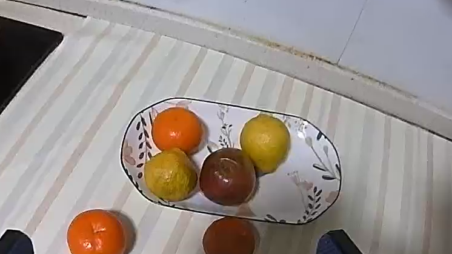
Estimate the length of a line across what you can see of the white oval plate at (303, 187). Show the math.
Physical size ~ 27.7 cm
Opposite edges: (122, 145), (340, 176)
Size in pixels = sqrt((340 - 122)**2 + (176 - 145)**2) = 220 px
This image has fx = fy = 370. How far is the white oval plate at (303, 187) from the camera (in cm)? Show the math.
Distance from the camera = focal length * physical size / size in pixels = 370 * 27.7 / 220 = 46.6 cm
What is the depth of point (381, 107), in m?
0.524
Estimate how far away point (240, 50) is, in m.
0.563
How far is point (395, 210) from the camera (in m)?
0.431
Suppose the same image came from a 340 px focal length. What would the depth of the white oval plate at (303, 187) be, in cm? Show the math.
Distance from the camera = focal length * physical size / size in pixels = 340 * 27.7 / 220 = 42.8 cm
